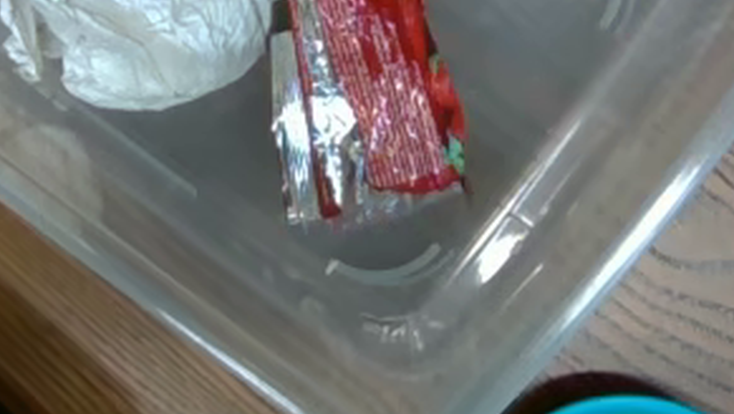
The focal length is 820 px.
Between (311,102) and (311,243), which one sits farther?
(311,243)

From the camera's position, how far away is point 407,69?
0.792 feet

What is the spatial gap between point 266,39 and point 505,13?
8.6 cm

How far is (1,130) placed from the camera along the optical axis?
0.922 ft

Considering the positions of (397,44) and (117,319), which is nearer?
(397,44)

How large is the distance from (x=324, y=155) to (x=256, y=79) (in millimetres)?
58

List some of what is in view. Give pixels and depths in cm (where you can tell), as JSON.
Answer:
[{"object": "small red wrapper", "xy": [356, 3], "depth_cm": 23.9}, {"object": "clear plastic rectangular tub", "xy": [682, 79]}]

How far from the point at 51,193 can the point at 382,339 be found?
0.127 m

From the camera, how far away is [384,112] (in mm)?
243

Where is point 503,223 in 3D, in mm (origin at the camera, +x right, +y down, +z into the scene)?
(46, 6, 291)

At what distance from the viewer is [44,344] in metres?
0.300

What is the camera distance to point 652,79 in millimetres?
289

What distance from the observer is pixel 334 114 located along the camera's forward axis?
0.795 ft

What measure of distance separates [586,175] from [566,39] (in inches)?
1.85

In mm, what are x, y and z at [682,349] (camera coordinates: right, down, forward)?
(108, 49, 295)

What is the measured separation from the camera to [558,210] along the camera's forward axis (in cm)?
29.2

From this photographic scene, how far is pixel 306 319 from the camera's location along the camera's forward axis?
29.3 centimetres

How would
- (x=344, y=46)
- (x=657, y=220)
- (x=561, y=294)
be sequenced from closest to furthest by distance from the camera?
1. (x=657, y=220)
2. (x=344, y=46)
3. (x=561, y=294)
